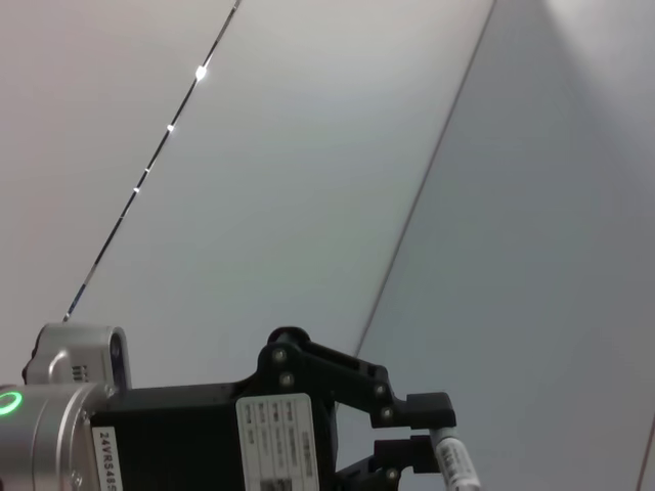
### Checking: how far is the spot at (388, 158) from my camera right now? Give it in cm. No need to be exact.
89

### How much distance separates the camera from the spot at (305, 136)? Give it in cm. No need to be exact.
83

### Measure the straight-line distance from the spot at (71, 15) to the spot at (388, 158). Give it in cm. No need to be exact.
44

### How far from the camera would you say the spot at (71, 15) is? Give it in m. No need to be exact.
0.69

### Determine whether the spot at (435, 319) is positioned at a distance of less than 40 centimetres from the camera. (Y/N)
N

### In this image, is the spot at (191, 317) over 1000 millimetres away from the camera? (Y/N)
N

